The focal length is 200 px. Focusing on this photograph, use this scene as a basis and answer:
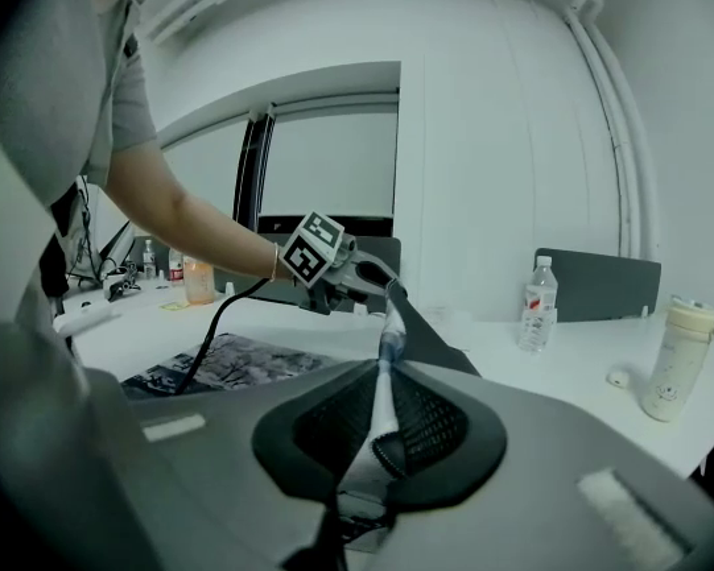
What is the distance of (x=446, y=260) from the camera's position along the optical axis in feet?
2.068

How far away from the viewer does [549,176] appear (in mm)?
474

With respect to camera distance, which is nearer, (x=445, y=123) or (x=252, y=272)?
(x=252, y=272)

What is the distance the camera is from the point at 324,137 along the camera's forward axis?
820 mm

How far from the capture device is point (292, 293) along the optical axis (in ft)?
2.298

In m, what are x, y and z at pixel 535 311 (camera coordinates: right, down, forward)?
(0.384, 0.068, 0.335)

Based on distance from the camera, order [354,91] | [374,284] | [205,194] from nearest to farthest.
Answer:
[374,284] < [354,91] < [205,194]

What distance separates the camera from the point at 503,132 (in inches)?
19.22

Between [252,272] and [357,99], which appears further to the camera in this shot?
[357,99]

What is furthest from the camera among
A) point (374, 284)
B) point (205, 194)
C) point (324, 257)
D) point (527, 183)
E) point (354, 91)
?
point (205, 194)

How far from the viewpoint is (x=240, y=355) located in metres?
0.390

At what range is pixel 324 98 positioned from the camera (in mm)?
759

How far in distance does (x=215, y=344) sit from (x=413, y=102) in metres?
0.970

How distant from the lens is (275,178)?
0.916 metres

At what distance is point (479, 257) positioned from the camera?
1.976 ft

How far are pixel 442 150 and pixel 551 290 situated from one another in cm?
56.2

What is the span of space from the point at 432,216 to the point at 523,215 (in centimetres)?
34.7

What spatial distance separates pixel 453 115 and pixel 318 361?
34.78 inches

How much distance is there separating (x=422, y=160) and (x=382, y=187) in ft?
0.837

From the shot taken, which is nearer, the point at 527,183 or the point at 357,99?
the point at 527,183

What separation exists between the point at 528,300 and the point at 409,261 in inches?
15.06

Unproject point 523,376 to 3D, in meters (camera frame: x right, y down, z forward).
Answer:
(0.314, 0.189, 0.296)

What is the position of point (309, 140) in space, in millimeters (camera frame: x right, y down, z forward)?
(-257, -705, 838)
